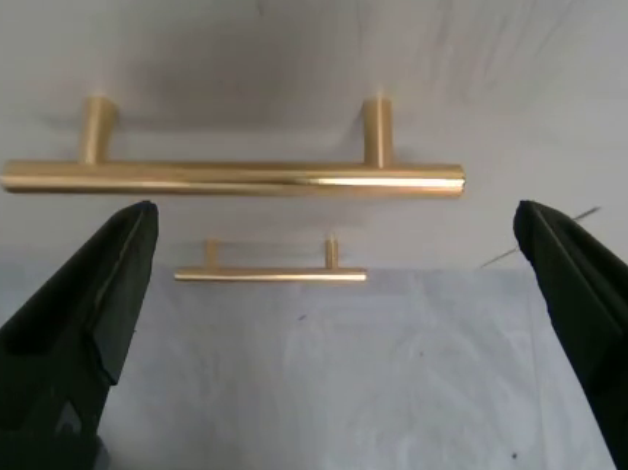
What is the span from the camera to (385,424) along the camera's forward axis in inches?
21.70

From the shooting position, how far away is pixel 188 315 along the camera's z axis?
0.569 metres

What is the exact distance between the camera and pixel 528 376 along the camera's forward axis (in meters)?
0.565

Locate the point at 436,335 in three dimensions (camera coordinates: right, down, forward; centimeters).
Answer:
(14.5, 12.0, 56.9)

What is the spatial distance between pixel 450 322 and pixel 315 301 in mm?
163

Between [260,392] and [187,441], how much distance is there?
3.92 inches

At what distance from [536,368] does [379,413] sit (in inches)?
7.64

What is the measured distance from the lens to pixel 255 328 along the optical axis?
56.7cm

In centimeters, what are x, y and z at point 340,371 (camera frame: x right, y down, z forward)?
(3.0, 16.1, 56.1)

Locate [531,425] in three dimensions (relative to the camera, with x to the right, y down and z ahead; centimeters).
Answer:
(25.0, 22.0, 55.4)

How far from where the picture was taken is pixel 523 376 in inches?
22.23

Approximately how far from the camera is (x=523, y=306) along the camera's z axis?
1.898 ft

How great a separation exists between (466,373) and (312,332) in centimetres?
18.7

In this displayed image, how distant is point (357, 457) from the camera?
544 millimetres

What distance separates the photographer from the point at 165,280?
0.571m

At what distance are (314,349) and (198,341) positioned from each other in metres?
0.137

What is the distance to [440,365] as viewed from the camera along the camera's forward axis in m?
0.564

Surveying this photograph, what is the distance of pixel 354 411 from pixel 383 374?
5.3 centimetres
